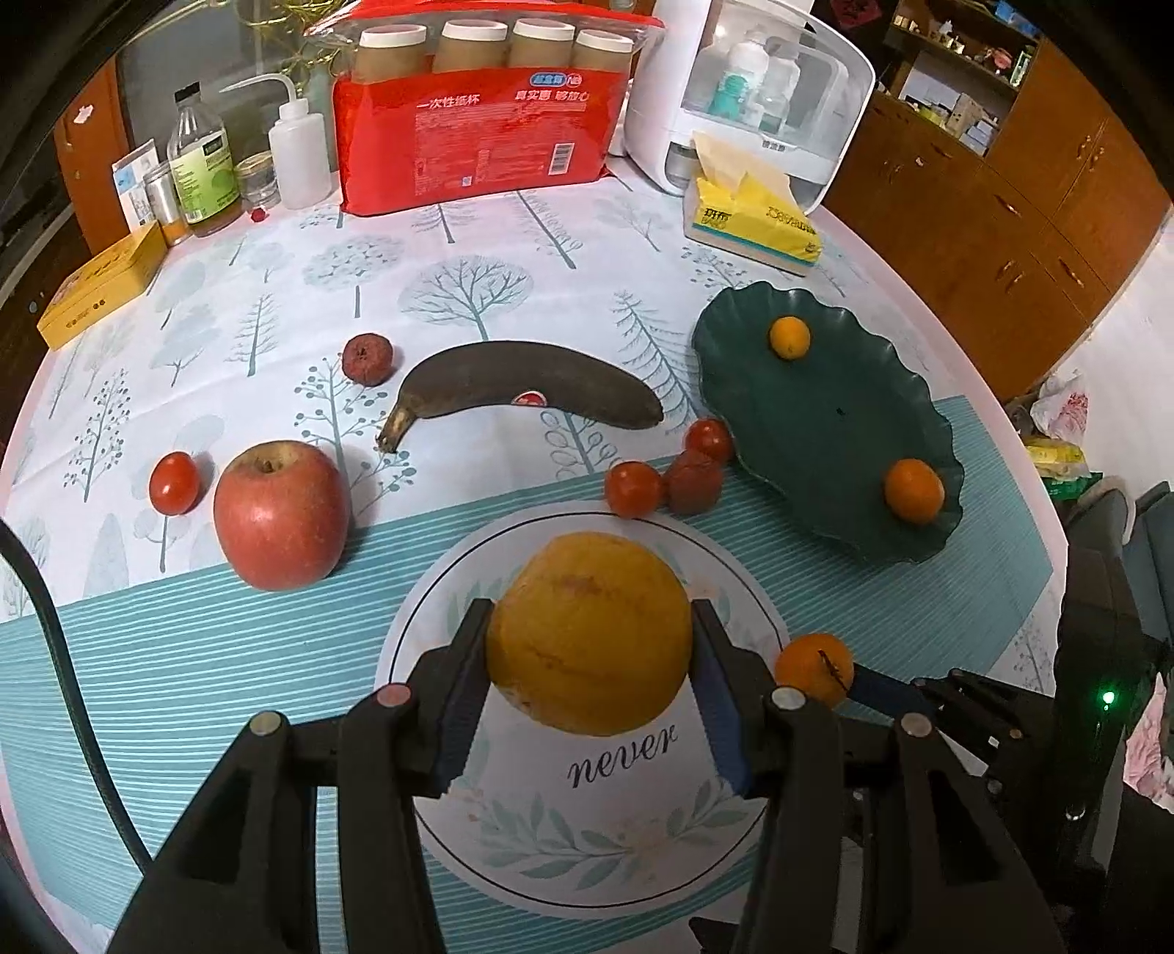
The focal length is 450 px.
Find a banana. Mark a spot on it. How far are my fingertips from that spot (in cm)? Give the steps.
Where the fingertips would meet: at (583, 615), depth ≈ 13.1 cm
Banana: at (486, 372), depth ≈ 22.5 cm
Ahead = object depth − fingertip depth = 22.5 − 13.1 = 9.4 cm
Right of the fingertips ≈ -5.1 cm
Down from the fingertips ≈ -10.0 cm
Straight-line distance = √(ahead² + right² + down²) = √(9.4² + (-5.1)² + (-10.0)²) = 14.6 cm
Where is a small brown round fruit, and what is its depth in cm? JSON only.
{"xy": [368, 356], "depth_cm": 22.2}
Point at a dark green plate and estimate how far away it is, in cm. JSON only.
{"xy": [821, 425], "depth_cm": 27.6}
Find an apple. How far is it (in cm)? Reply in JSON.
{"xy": [283, 501], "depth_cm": 14.8}
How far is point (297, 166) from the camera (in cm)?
29.5
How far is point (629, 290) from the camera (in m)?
0.319
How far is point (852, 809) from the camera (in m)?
0.103
